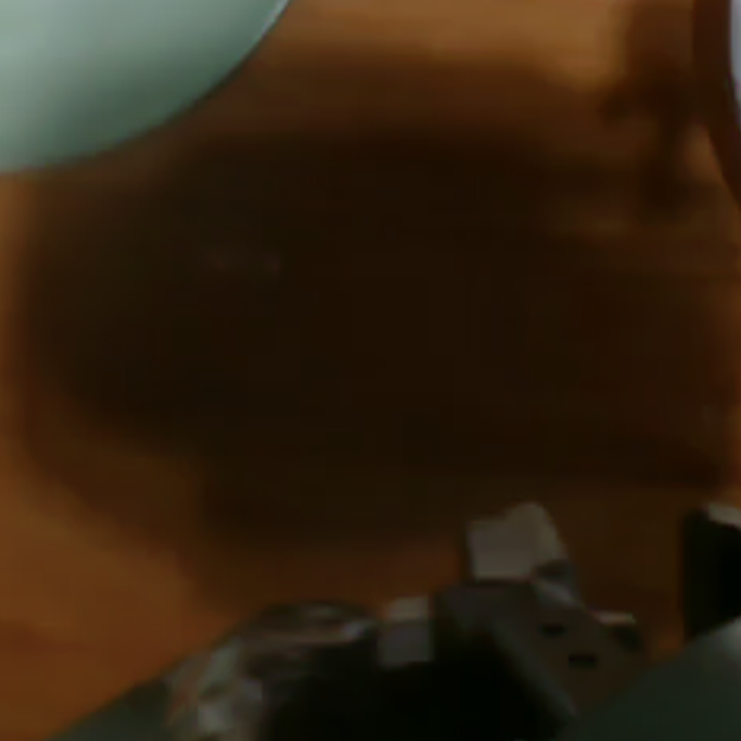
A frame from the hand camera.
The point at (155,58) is 1.8 cm above the table.
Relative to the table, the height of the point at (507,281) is 0.0 cm.
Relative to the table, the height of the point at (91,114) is 2.5 cm.
